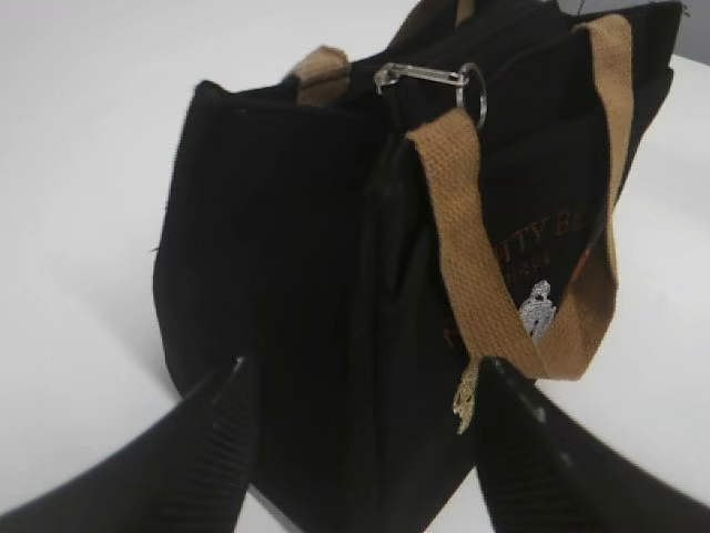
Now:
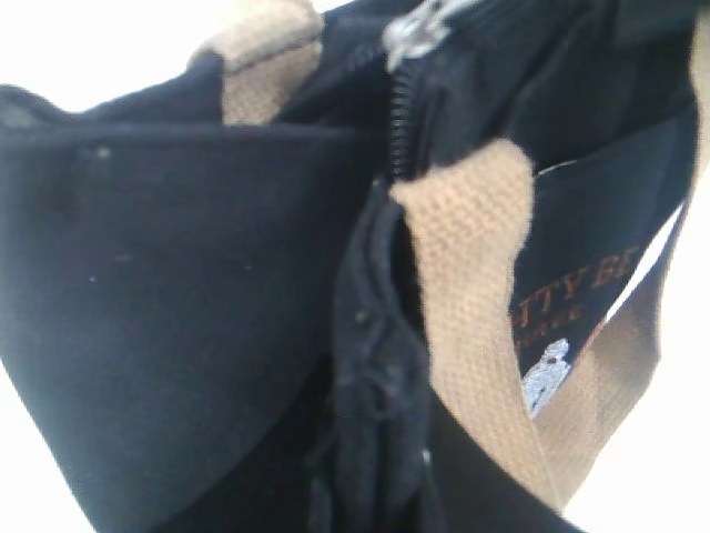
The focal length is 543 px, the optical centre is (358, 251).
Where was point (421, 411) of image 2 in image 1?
on the gripper
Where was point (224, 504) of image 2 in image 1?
on the gripper
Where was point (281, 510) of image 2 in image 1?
on the gripper
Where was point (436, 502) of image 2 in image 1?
on the gripper
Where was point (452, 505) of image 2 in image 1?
on the gripper
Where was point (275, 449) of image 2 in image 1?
on the gripper
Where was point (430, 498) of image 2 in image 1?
on the gripper
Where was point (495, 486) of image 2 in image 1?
on the gripper
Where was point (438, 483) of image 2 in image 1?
on the gripper
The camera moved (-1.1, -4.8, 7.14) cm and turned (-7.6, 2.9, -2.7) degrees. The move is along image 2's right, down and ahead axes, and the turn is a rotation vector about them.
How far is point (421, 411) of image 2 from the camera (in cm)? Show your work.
In image 1: it moves with the camera, so can't triangulate
Depth by eye: about 8.9 cm
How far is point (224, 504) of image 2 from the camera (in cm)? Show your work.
In image 1: it moves with the camera, so can't triangulate
Depth by eye: about 6.7 cm
